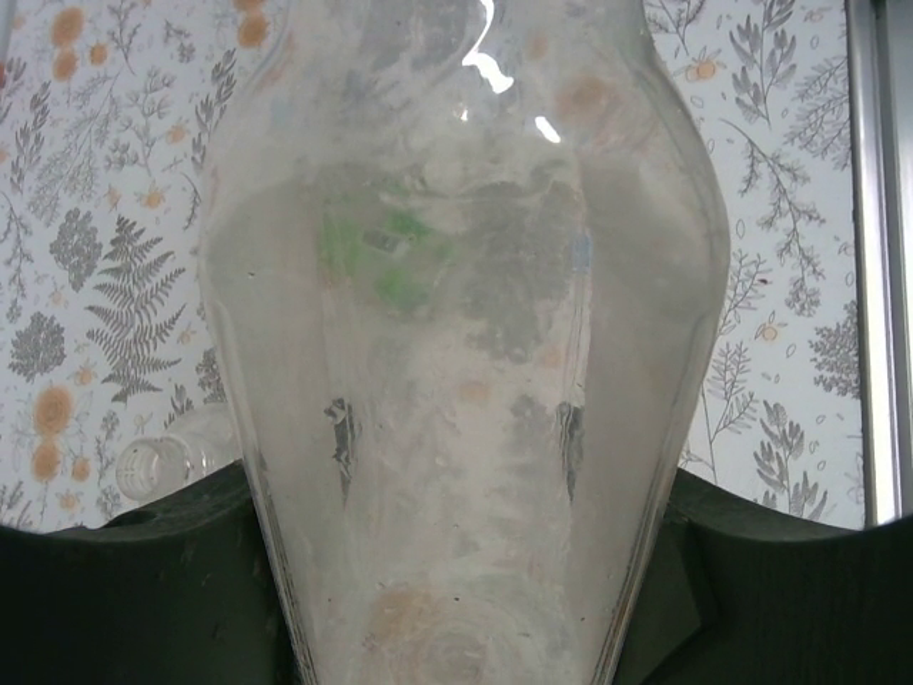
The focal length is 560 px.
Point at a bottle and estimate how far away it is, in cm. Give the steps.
Location: (197, 443)
Edges: (117, 483), (231, 426)
Size in the image = √((231 - 117)² + (483 - 426)²) = 127 px
Real size ≈ 5.4 cm
Distance from the camera = focal length · real size / size in the image = 560 · 5.4 / 127 = 23.8 cm
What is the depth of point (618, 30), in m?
0.362
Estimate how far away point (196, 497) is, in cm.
8.2
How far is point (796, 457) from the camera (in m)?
0.305
